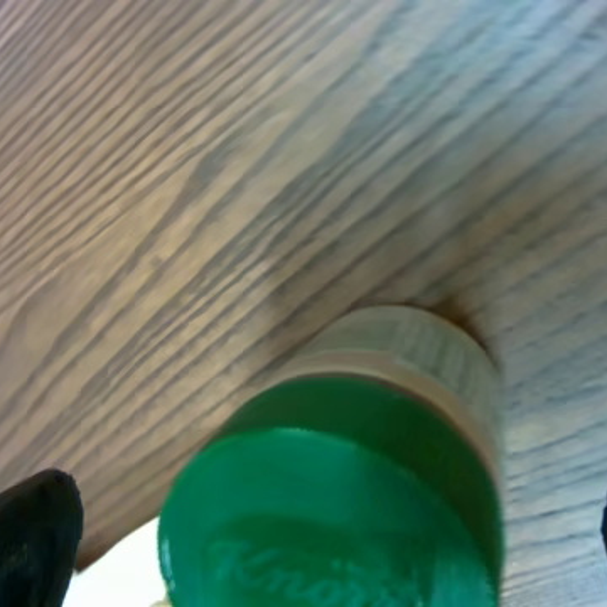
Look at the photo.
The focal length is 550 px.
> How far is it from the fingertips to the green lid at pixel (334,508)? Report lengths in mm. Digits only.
8
